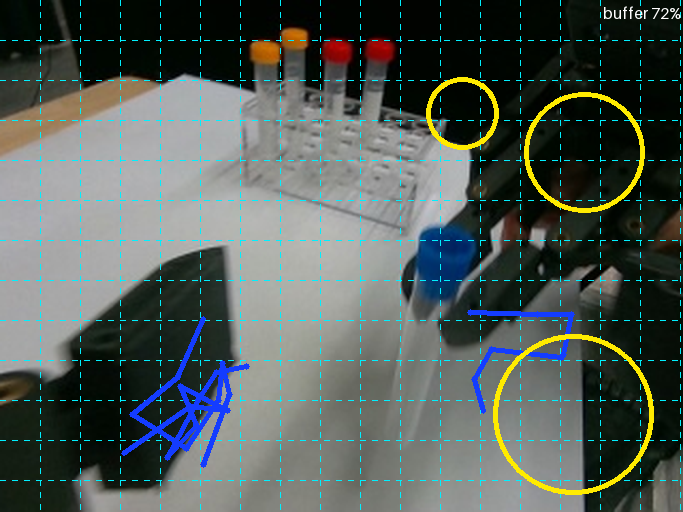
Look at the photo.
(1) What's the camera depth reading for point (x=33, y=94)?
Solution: About 190.7 centimetres
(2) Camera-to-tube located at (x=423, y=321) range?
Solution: About 15.1 centimetres
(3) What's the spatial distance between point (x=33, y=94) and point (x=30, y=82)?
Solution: About 14.1 centimetres
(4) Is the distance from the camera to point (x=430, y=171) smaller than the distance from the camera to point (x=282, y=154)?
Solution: No
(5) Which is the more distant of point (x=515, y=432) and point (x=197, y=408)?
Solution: Point (x=515, y=432)
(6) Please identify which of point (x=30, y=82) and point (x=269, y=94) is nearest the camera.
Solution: Point (x=269, y=94)
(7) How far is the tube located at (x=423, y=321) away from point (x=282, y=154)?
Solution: About 29.0 centimetres
